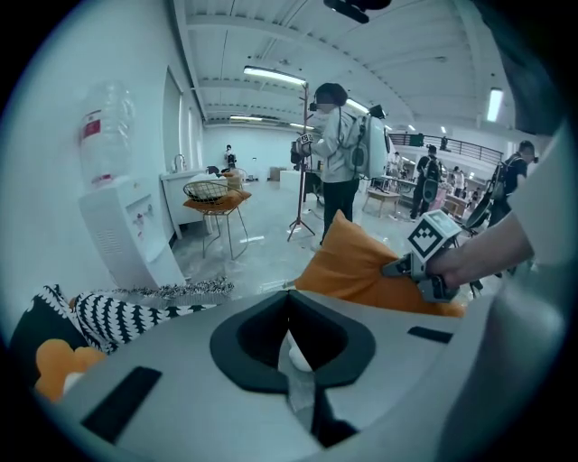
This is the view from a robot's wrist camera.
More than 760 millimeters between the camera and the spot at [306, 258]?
yes
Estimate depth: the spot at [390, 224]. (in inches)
88.9 inches
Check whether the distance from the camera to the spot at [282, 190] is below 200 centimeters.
no
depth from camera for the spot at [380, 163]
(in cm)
78.5 centimeters
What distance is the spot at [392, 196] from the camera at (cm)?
248.0 centimeters
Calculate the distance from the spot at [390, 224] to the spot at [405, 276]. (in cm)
266.8 centimeters
